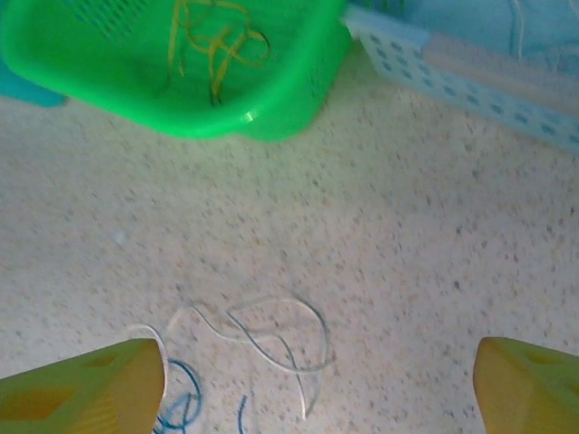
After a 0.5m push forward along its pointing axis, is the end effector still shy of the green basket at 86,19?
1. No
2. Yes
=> 1
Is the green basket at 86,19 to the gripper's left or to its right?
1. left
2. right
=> 1
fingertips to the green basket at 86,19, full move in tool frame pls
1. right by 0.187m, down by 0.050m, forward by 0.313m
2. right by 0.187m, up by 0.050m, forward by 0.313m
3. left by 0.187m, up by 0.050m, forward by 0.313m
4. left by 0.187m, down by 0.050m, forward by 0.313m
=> 3
